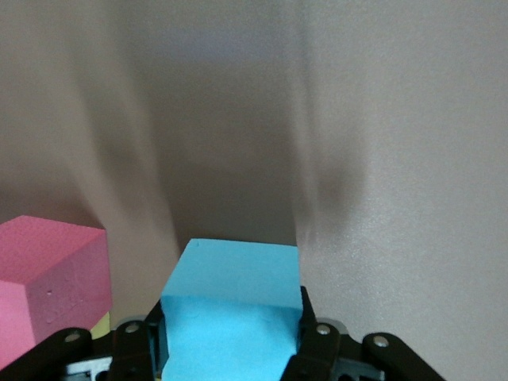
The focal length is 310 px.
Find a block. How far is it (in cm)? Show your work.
Position in the image: (232, 297)
Edge pixels: (163, 309), (302, 309)
Size in the image = 302 - 163 = 139 px
Real size ≈ 5.7 cm
Distance = focal length × real size / size in the image = 310 × 5.7 / 139 = 12.7 cm
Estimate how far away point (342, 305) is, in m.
0.181
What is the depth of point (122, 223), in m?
0.188
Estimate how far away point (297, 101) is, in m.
0.151
